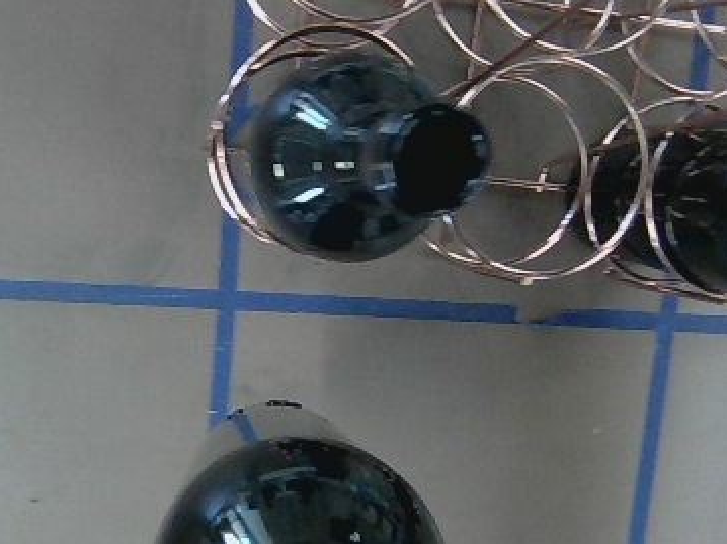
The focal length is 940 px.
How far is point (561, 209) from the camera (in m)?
0.49
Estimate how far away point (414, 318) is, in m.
0.49
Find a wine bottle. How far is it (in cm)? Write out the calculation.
Pixel: (331, 126)
Edge pixels: (278, 236), (429, 85)
Size in the image = sqrt((429 - 278)^2 + (236 - 85)^2) = 214 px
Physical size: about 7.0 cm
Depth = focal length * physical size / size in the image = 940 * 7.0 / 214 = 30.7 cm
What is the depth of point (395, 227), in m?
0.31
